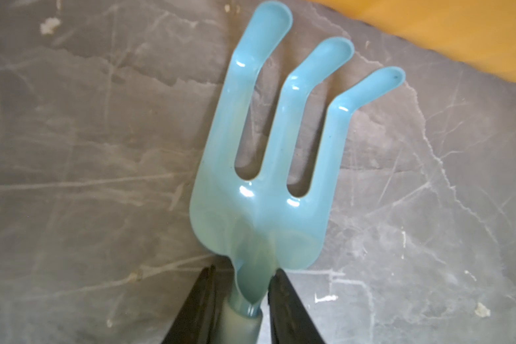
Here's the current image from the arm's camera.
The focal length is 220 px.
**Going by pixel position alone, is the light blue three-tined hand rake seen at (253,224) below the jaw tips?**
No.

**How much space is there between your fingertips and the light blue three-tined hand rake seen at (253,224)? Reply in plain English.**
About 23 mm from the light blue three-tined hand rake seen at (253,224).

